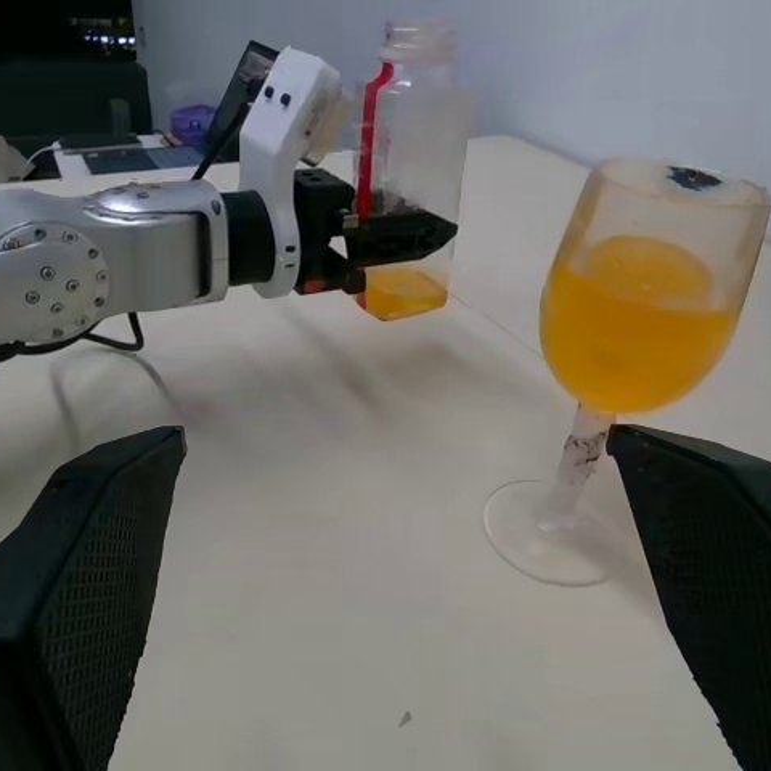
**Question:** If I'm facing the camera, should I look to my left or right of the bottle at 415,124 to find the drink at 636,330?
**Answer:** left

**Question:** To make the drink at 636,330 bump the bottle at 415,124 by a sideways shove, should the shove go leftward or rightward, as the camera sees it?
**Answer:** leftward

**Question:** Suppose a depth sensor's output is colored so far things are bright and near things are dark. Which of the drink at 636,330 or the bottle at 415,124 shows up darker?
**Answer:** the drink

